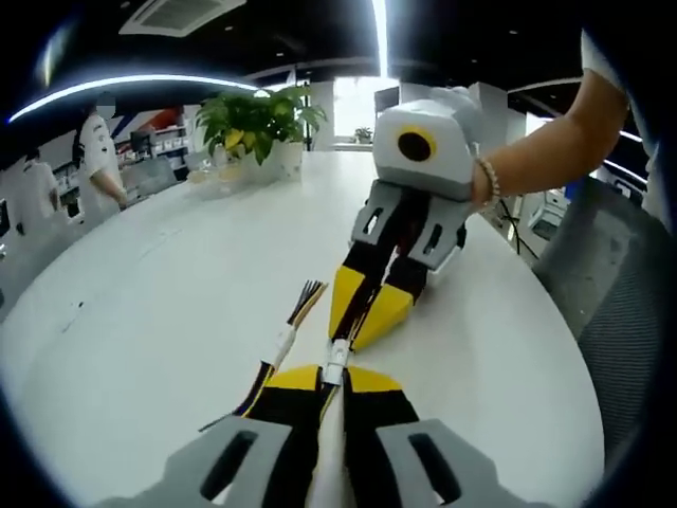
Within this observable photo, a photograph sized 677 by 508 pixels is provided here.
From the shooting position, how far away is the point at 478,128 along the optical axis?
0.379 feet

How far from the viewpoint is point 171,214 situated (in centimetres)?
43.3

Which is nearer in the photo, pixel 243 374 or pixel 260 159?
pixel 243 374

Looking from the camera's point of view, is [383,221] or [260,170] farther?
[260,170]

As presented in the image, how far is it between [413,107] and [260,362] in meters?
0.200

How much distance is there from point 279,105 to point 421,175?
523 mm

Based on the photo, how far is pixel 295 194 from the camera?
1.564 feet

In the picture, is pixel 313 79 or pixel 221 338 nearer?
pixel 221 338

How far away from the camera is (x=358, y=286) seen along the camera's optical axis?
5.71 inches

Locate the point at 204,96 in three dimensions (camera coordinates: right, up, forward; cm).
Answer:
(-358.4, 453.7, 402.3)

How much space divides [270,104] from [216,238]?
41.8cm

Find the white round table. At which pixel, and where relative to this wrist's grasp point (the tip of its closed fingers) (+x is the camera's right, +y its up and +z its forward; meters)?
[149, 306], offset (-0.189, 0.006, 0.043)

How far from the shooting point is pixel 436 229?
146mm

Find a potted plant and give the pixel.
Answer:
(259, 122)

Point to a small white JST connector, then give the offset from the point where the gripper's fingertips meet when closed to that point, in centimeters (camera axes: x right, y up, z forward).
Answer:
[336,357], offset (0.3, -0.7, 0.5)

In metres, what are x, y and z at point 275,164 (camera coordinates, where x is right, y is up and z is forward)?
(-0.167, 0.271, 0.560)

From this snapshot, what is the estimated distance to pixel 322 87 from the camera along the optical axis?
4.236 metres

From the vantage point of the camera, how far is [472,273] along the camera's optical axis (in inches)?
8.48

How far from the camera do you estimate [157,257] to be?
0.252 metres

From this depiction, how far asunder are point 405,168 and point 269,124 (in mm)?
509
